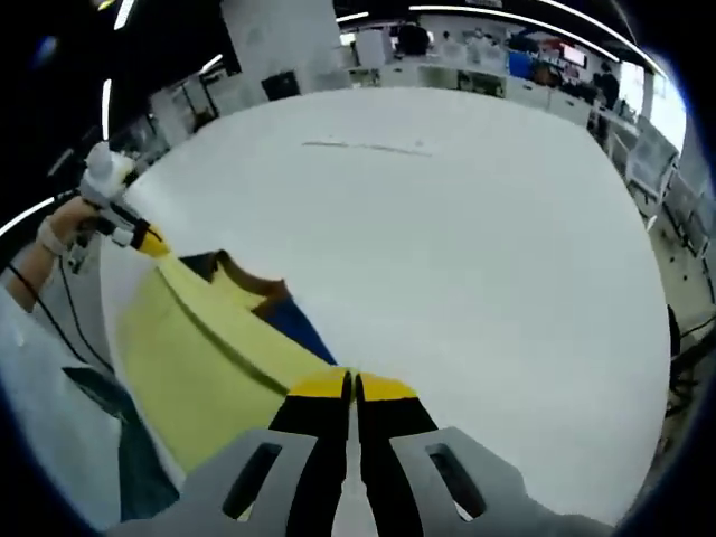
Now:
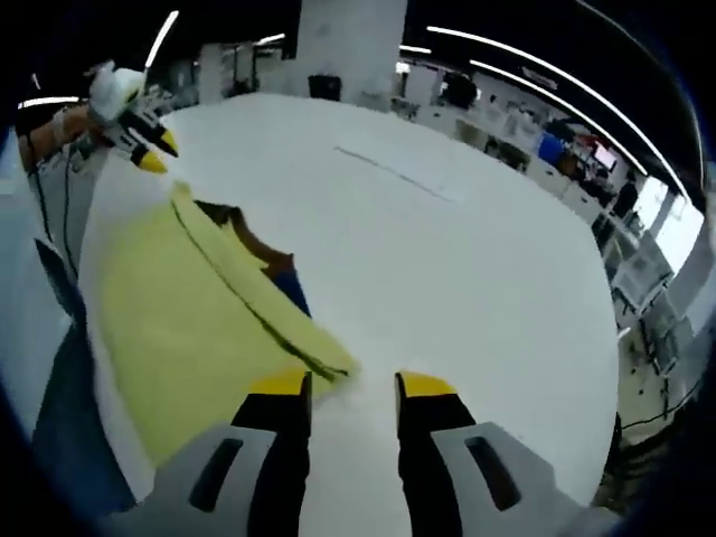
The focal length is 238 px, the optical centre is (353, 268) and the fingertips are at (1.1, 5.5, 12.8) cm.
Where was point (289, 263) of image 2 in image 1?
[282, 289]
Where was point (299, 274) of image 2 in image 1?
[296, 296]
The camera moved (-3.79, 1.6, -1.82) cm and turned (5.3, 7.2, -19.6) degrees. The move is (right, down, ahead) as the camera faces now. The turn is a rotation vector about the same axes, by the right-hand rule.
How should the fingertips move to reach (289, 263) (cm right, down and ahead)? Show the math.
In image 1: (282, 289)
Lens distortion: small
Without the rotation = (282, 289) rotated by (-5.3, -7.2, 19.6) degrees = (241, 281)
Shift in x = 241 - 289 = -48 px
Pixels from centre = 241 - 353 = -112 px
Depth = (focal length * move right - pixels from centre * move ahead) / shift = (238 * (-3.79) - (-112) * (-1.82)) / (-48) = (-902.02 - 203.84) / (-48) = -1105.86 / (-48) = 23.0 cm
Right of the camera ≈ -6.4 cm
Down from the camera ≈ -0.5 cm
Offset = (right, down, depth) - fingertips = (-6.4, -0.5, 23.0) - (1.1, 5.5, 12.8) = (-7.5, -6.0, 10.2) cm
Between the fingers? no
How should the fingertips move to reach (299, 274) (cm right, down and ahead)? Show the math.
In image 1: (296, 296)
Lens distortion: small
Without the rotation = (296, 296) rotated by (-5.3, -7.2, 19.6) degrees = (253, 293)
Shift in x = 253 - 299 = -46 px
Pixels from centre = 253 - 353 = -100 px
Depth = (focal length * move right - pixels from centre * move ahead) / shift = (238 * (-3.79) - (-100) * (-1.82)) / (-46) = (-902.02 - 182) / (-46) = -1084.02 / (-46) = 23.6 cm
Right of the camera = (x - centre x) * depth / focal length = (299 - 353) * 23.6 / 238 = -5.4 cm
Down from the camera = (y - centre y) * depth / focal length = (274 - 268) * 23.6 / 238 = 0.6 cm
Offset = (right, down, depth) - fingertips = (-5.4, 0.6, 23.6) - (1.1, 5.5, 12.8) = (-6.5, -4.9, 10.8) cm
Between the fingers? no
